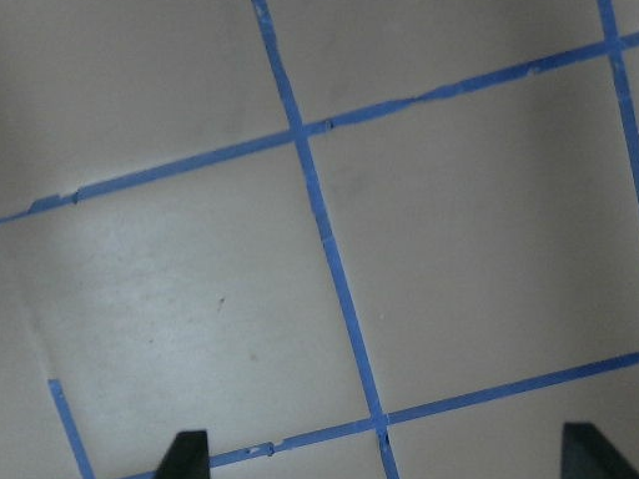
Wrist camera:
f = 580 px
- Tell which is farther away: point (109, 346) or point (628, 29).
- Point (109, 346).
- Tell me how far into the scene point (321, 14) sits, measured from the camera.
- 0.416 m.
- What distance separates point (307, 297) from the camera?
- 0.455 m.
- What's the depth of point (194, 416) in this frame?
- 0.478 m.
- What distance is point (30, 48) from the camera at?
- 0.433 m.
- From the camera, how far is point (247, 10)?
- 0.419 m.
